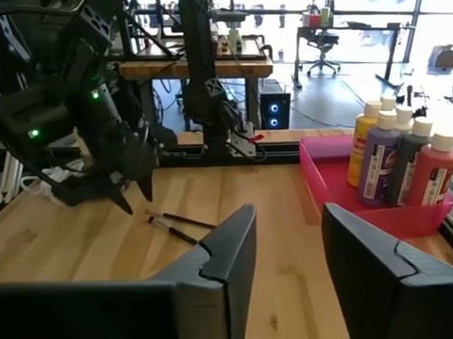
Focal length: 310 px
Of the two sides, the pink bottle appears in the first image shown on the right.
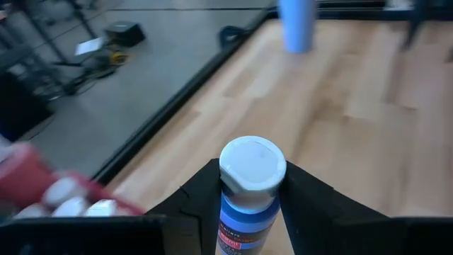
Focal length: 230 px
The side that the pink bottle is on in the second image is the left.
